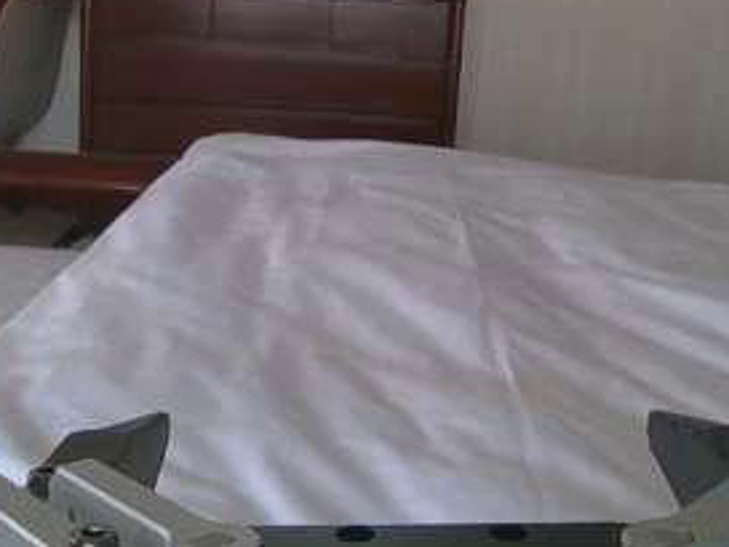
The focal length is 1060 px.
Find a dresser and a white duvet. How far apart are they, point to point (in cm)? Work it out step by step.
Dresser: at (198, 52), depth ≈ 316.7 cm
White duvet: at (377, 332), depth ≈ 90.4 cm
Gap across the image ≈ 72.6 cm
Depth gap = 316.7 - 90.4 = 226.3 cm
Total distance = √(gap across the image² + depth gap²) = √(72.6² + 226.3²) = 237.7 cm
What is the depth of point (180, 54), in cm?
316.9
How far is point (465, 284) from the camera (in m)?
1.01
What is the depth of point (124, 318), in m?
0.90
